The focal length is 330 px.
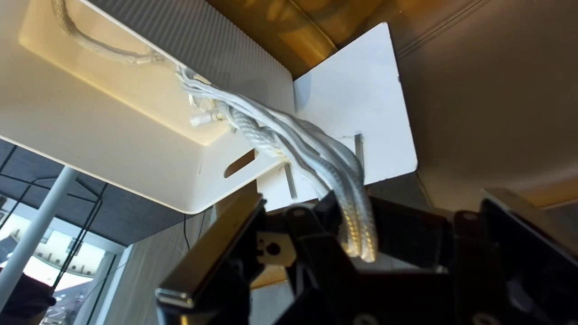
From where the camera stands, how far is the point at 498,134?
378 mm

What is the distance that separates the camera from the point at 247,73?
0.445m

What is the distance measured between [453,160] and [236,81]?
0.282 m

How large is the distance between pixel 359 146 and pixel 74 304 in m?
3.388

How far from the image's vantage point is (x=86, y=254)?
3.058 meters

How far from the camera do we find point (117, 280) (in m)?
2.883

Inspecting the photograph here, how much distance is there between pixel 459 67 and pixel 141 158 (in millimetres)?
536

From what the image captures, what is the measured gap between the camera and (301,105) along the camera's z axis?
0.537 metres

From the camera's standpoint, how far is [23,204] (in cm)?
252.8

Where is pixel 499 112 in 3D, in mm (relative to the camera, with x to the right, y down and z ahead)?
(245, -59, 386)

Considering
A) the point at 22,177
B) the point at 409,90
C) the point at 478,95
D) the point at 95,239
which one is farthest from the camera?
the point at 95,239

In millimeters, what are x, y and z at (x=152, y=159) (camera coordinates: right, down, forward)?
(-257, -7, 623)

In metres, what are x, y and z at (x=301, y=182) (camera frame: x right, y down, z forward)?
(0.019, 0.030, 0.514)

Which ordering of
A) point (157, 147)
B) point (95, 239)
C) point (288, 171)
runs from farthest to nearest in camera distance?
1. point (95, 239)
2. point (157, 147)
3. point (288, 171)

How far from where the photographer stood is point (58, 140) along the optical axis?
519 millimetres

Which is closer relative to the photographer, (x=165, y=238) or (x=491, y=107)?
(x=491, y=107)

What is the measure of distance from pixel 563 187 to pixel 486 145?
0.083m

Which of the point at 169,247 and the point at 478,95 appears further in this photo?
the point at 169,247

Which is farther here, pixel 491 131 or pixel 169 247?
pixel 169 247

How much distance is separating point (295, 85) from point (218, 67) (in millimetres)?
181

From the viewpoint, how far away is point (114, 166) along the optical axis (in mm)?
567

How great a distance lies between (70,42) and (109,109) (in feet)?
0.400

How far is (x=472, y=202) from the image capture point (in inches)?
14.55
